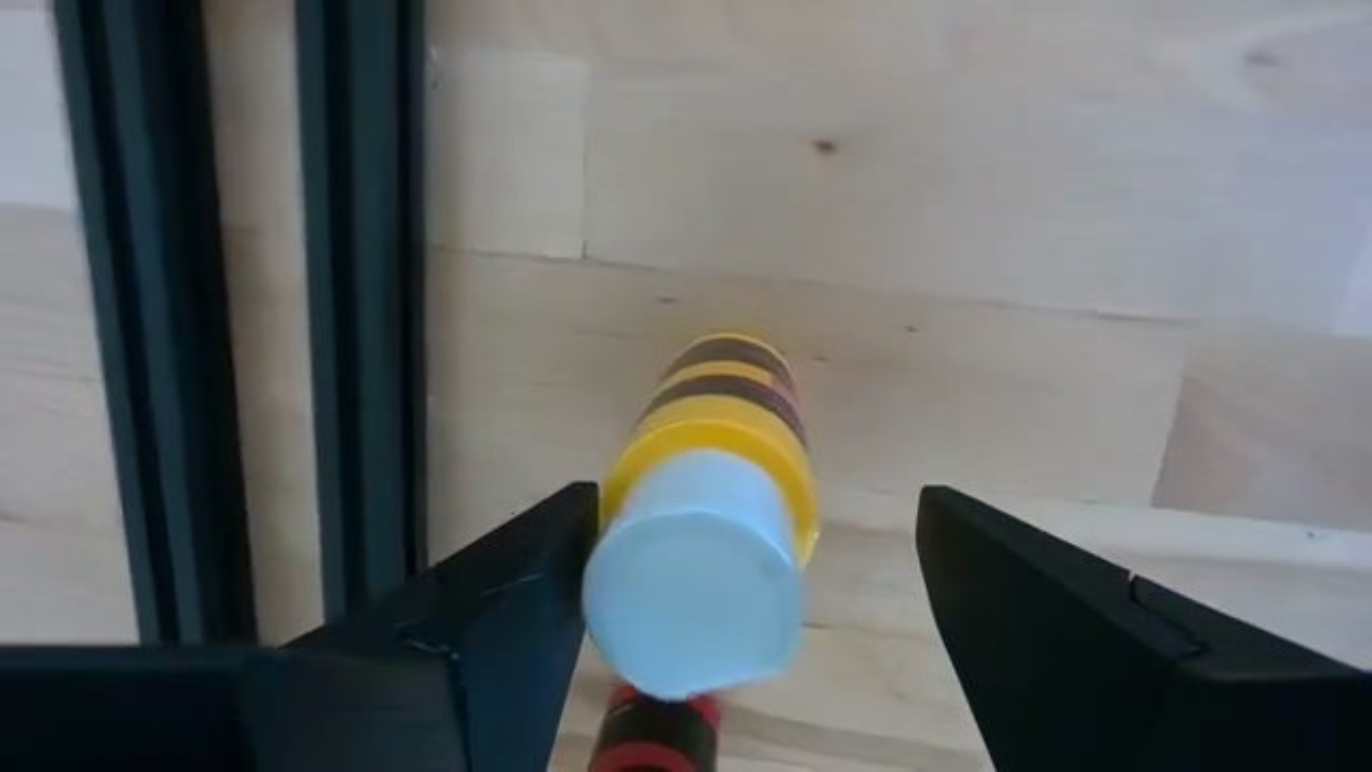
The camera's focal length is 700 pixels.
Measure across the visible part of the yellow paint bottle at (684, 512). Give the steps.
True span ≈ 3.2 cm
Opposite edges: (602, 499), (816, 535)
Span in the image = √((816 − 602)² + (535 − 499)²) = 217 px
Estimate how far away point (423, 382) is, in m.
0.183
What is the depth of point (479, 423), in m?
0.186
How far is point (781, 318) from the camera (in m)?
0.172
